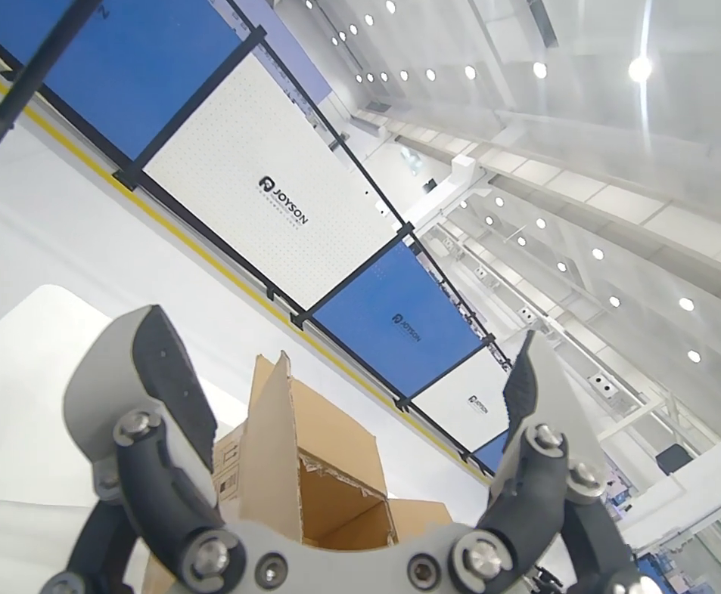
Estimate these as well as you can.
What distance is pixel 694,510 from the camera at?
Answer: 5.2 m.
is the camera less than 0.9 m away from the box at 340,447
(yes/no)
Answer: Yes.
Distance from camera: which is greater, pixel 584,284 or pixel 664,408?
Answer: Pixel 584,284.
